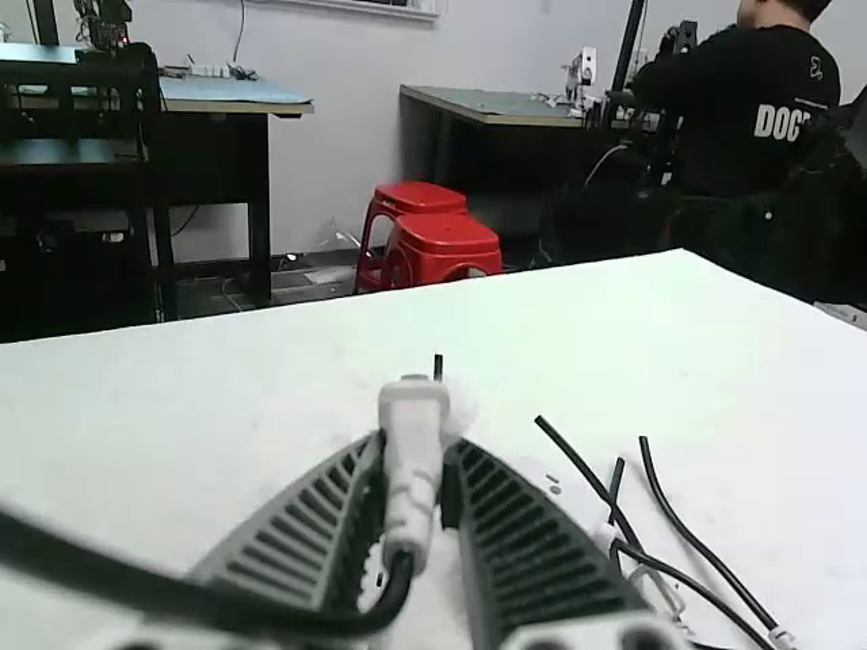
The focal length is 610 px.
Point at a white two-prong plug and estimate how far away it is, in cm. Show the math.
Position in the image: (412, 444)
Edge pixels: (413, 374), (413, 576)
Apparent size = 576 - 374 = 202 px
Physical size ~ 4.2 cm
Distance from the camera = focal length * physical size / apparent size = 610 * 4.2 / 202 = 12.7 cm
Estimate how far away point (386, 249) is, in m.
1.858
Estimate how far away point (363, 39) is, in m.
2.118
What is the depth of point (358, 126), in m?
2.247
